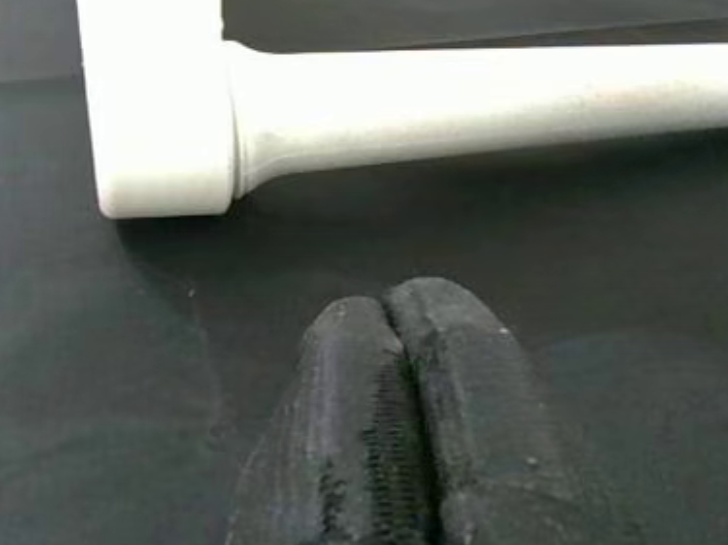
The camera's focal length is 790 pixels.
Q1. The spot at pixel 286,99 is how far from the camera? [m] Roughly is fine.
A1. 0.23 m

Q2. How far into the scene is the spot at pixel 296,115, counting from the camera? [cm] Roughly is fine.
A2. 23 cm

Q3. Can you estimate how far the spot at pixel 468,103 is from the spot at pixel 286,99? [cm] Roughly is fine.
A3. 6 cm

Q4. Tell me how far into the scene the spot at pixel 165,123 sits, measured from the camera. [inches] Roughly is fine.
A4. 9 in

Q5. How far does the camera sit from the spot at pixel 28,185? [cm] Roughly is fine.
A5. 28 cm

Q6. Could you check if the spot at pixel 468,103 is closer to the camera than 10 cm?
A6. no

